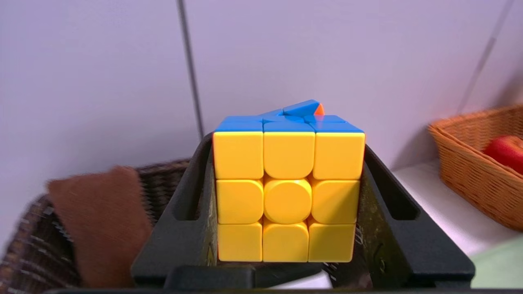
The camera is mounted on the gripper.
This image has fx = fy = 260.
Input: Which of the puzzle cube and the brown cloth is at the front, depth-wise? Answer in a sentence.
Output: Out of the puzzle cube and the brown cloth, closest to the camera is the puzzle cube.
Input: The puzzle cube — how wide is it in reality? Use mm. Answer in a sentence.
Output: The span of the puzzle cube from edge to edge is 21 mm.
